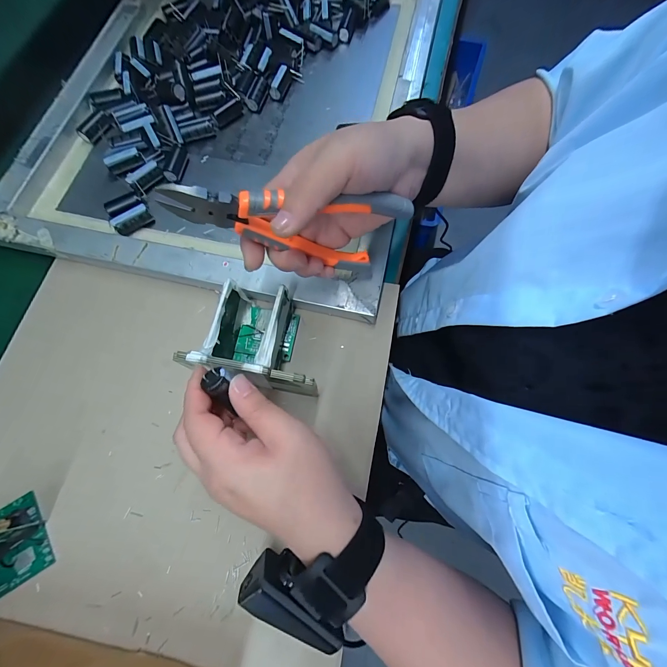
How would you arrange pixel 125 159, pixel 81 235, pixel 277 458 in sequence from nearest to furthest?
pixel 277 458, pixel 81 235, pixel 125 159

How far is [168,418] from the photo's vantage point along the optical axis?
277 millimetres

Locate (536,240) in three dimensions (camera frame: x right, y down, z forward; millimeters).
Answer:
(122, -56, 191)

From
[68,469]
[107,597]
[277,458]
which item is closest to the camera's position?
[277,458]

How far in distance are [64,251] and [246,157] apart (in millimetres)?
210

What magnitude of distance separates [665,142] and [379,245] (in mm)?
187

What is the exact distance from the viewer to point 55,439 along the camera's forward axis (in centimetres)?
27.4

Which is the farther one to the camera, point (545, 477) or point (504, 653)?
point (504, 653)

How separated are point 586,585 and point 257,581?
17.7 centimetres

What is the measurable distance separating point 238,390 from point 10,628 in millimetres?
244

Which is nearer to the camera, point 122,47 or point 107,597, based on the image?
point 107,597

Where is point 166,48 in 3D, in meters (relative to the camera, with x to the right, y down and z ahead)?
(-0.212, -0.361, 0.400)

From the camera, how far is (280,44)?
1.307 feet

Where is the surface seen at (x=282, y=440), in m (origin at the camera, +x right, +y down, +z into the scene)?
(-0.030, 0.064, 0.188)

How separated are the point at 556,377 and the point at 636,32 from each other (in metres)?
0.231

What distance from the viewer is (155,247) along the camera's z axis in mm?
305

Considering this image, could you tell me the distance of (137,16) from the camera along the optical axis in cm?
42.0

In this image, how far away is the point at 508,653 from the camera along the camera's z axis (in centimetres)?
19.3

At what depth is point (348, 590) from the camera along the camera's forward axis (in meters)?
0.175

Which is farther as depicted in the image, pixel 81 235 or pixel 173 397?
pixel 81 235

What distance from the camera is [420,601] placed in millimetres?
205

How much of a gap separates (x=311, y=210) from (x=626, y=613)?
229 mm

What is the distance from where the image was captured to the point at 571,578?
145 mm
